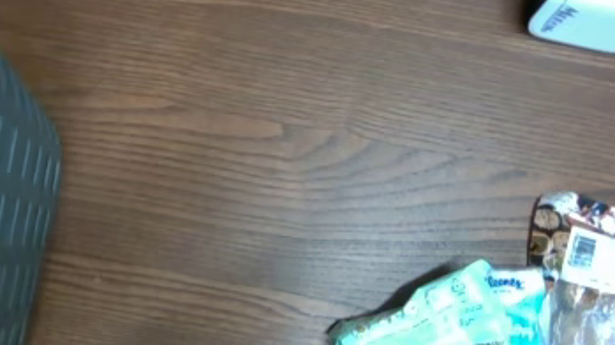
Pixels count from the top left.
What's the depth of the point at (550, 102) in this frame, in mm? The point at (550, 102) sits about 452 millimeters away.
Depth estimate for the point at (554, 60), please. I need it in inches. The camera is 18.0 inches from the point at (554, 60).
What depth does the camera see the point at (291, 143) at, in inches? I'd say 16.9 inches.
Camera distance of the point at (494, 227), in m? Somewhere near 0.433 meters.
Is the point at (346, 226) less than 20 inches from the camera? Yes
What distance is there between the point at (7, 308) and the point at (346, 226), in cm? That's roughly 23.1 centimeters.
